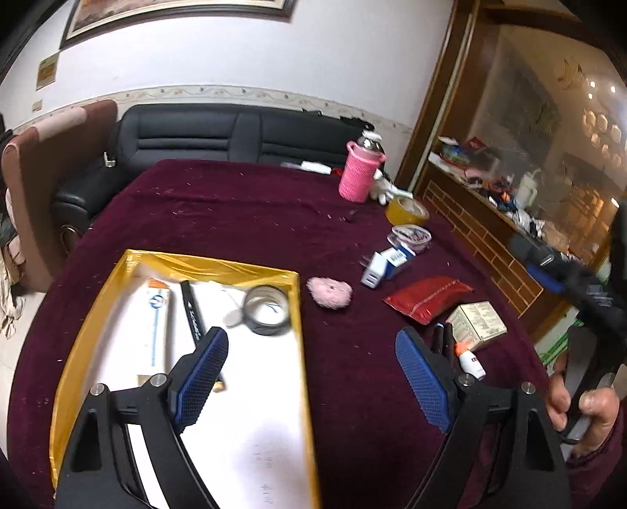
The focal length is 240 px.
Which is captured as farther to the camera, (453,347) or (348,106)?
(348,106)

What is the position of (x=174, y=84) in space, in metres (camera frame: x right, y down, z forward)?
(-0.921, -1.192, 1.074)

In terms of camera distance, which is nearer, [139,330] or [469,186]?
[139,330]

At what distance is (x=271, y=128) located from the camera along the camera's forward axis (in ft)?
4.205

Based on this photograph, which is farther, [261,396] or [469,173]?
[469,173]

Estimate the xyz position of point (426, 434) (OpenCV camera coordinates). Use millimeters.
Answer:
(127, 192, 198)

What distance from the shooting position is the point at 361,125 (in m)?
1.482

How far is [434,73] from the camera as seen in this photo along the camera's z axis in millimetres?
1153

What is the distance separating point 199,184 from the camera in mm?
495

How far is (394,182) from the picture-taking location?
1732 mm

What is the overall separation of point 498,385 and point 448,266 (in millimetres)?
294

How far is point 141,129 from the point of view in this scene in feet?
3.332

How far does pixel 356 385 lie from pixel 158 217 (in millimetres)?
412

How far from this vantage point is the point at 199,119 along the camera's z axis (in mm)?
1122

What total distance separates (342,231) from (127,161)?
55.54 inches

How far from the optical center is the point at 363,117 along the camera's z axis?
155.4cm

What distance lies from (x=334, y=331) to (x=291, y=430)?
136 mm
